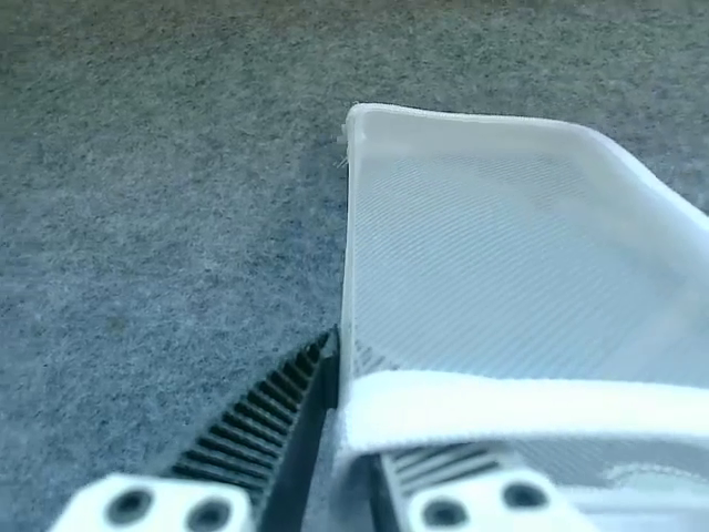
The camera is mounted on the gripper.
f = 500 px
The surface at 399,180 — depth?
Options: 0.952m | 0.124m | 0.483m | 0.245m
0.245m
Is the camera closer to the surface at 184,283 than to the surface at 206,459?
Options: No | Yes
No
Depth reading at the surface at 58,176?
Options: 0.575m | 0.294m
0.294m
distance camera the surface at 425,428
Options: 0.054m | 0.092m
0.092m
What is the depth value of the surface at 602,249?
Options: 0.050m | 0.105m | 0.221m
0.221m
What's the z-distance of the surface at 301,51 from the camera?
Options: 1.263m | 0.656m | 0.341m
0.341m
Kindly provide the distance between the surface at 206,459 and the surface at 184,283.
Options: 0.746m | 0.172m | 0.359m | 0.083m
0.172m
